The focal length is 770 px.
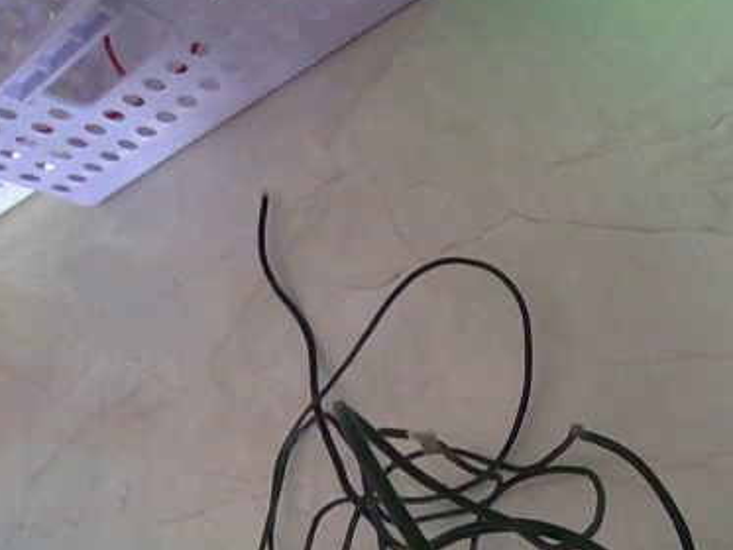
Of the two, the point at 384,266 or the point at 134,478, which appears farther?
the point at 134,478

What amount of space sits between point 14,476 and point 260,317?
0.19 m

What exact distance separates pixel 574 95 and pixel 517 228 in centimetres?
4.1

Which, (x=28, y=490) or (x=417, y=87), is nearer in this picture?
(x=417, y=87)

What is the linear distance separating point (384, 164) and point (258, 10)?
6.9cm

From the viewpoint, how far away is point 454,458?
207 mm

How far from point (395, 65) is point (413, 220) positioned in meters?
0.06

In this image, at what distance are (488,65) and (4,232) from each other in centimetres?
36.4

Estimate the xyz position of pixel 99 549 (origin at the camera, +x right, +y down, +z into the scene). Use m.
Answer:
(-0.110, 0.113, 0.321)

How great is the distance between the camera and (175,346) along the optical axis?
1.065 ft

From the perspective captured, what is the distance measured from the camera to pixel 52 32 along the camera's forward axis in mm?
277

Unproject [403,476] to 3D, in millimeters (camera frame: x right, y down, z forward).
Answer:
(11, 58, 218)

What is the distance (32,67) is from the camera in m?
0.29

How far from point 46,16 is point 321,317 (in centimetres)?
27.3

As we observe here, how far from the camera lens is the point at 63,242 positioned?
43.2 centimetres

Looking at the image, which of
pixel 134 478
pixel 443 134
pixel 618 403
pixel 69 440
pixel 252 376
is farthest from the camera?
pixel 69 440

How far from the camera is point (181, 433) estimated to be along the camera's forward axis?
30.3 cm

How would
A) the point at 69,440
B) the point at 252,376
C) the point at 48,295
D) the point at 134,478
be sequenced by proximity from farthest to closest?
the point at 48,295 → the point at 69,440 → the point at 134,478 → the point at 252,376

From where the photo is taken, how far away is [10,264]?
1.568 feet

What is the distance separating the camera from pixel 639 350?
0.587 feet

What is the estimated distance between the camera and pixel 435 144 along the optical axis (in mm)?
250

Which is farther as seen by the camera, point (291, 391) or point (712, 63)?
point (291, 391)

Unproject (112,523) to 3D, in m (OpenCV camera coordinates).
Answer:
(-0.103, 0.102, 0.319)
